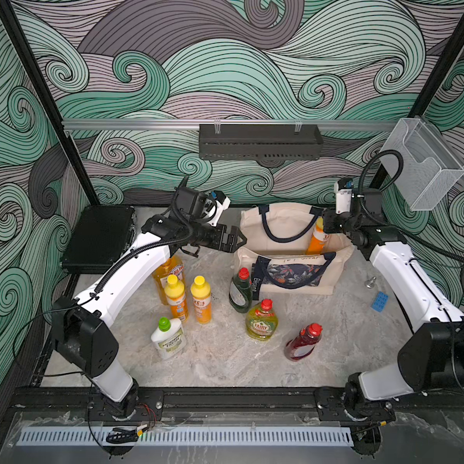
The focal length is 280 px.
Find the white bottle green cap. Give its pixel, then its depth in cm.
(169, 339), 74.7 cm
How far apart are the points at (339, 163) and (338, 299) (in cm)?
53.5
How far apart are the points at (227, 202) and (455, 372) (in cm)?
53.8
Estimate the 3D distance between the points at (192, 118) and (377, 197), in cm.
64.8
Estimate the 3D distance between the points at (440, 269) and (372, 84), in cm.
61.3
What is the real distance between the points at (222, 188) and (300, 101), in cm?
45.2
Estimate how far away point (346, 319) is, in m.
0.907
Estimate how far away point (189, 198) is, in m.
0.601
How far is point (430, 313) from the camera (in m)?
0.443
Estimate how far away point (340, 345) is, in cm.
85.7
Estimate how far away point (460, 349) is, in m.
0.457
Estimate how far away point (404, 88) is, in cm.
89.2
